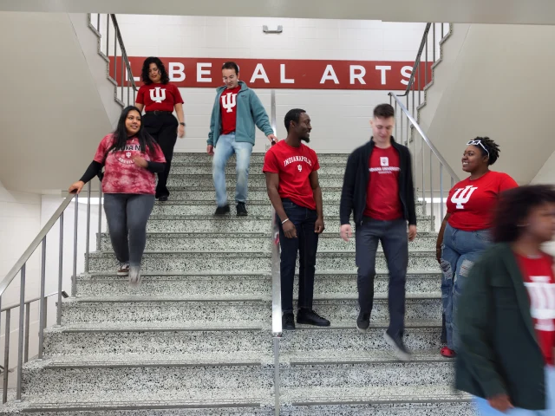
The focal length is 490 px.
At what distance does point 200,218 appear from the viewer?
3971 millimetres

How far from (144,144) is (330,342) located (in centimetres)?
171

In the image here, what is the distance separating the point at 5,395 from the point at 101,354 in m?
0.49

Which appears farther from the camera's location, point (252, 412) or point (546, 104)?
point (546, 104)

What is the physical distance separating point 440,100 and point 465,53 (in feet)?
1.66

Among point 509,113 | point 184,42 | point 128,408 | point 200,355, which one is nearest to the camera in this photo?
point 128,408

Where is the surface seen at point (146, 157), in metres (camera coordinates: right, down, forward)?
(-0.84, -0.33, 3.14)

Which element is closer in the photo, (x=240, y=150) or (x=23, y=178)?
(x=240, y=150)

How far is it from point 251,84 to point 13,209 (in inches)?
131

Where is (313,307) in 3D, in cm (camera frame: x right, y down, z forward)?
(23, 63, 310)

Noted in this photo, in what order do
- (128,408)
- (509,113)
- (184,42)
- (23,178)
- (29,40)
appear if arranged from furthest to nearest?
(184,42) → (23,178) → (509,113) → (29,40) → (128,408)

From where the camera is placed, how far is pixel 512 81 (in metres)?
4.25

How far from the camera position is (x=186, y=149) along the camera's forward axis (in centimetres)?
664

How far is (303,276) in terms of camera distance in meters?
2.94

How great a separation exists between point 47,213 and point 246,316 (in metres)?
4.48

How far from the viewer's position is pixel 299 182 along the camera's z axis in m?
2.93

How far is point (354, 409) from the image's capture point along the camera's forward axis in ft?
7.82

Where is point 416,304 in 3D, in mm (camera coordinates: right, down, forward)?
(899, 624, 3110)

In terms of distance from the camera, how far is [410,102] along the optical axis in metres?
6.12

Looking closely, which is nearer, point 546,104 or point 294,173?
point 294,173

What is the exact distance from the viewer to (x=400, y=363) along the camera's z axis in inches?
103

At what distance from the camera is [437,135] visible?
16.0ft

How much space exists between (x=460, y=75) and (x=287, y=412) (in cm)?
335
